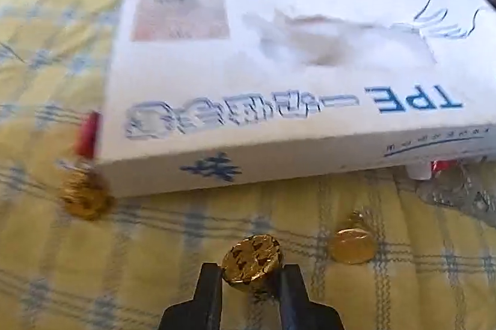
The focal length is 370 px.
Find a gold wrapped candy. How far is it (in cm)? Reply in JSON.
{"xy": [253, 262], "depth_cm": 12.4}
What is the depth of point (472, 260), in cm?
16.9
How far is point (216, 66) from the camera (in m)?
0.159
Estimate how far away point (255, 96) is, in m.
0.149
